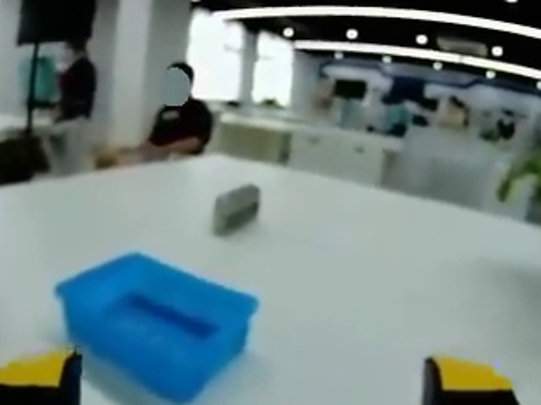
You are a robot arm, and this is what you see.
Measured from the camera, the spot at (70, 317) is 308 mm away.
Relative to the camera, the container located at (159, 329) sits at a depth of 353 mm.
Between the container located at (159, 329) and the spot at (383, 324), the distance is 261 mm.
Measured from the camera, the spot at (390, 148) is 2663 mm away.
The spot at (70, 317) and the spot at (482, 329) are 484 mm apart.
The front-to-back separation from the spot at (383, 324) back to the spot at (390, 7) is 3891 mm.
Of the spot at (394, 26) and the spot at (157, 270), the camera is closer to the spot at (157, 270).
The distance between the camera and the spot at (482, 329) comes out to 407 mm.
